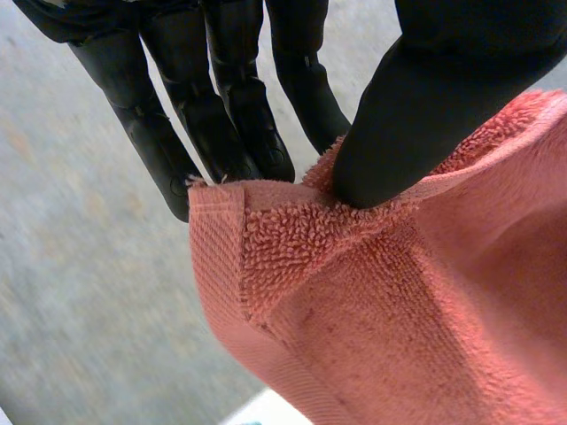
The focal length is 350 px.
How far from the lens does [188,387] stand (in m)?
0.600

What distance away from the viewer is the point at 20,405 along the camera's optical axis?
538mm

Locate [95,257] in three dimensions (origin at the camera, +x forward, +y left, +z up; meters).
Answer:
(0.582, 0.318, -0.070)

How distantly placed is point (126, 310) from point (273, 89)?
48.9 centimetres

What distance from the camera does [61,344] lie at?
558mm

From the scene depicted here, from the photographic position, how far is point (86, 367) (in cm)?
56.4

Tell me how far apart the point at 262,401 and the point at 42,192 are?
51.1cm

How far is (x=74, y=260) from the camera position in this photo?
0.574 meters

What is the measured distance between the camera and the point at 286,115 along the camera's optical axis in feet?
2.265

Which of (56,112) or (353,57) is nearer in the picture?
(56,112)

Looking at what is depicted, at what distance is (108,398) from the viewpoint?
568 mm

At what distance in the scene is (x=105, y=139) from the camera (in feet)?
1.976

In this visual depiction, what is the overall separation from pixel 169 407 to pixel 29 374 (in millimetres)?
224

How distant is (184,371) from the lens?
1.972ft

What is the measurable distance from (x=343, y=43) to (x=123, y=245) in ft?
1.956

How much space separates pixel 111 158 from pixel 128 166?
32 mm

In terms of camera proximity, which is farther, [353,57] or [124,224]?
[353,57]

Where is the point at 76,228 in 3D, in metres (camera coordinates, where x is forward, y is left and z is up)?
(0.579, 0.348, -0.022)

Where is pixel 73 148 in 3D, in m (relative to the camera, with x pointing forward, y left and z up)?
(0.588, 0.359, 0.115)

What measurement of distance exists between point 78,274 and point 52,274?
3.8 centimetres

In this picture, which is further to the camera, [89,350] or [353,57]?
[353,57]
